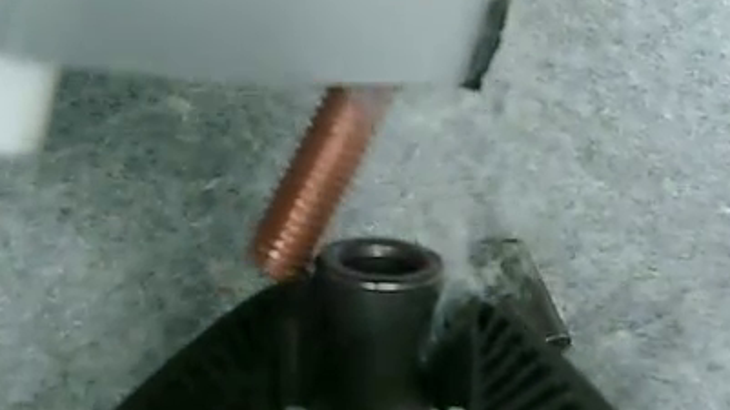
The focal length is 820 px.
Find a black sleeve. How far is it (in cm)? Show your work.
Location: (370, 372)
Endpoints: (297, 367), (420, 379)
Span in the image = sqrt((420 - 297)^2 + (379 - 367)^2) = 124 px
Actual span: about 1.7 cm
Depth = focal length * actual span / span in the image = 820 * 1.7 / 124 = 11.2 cm
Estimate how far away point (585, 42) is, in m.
0.352
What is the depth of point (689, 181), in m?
0.308
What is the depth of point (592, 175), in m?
0.296
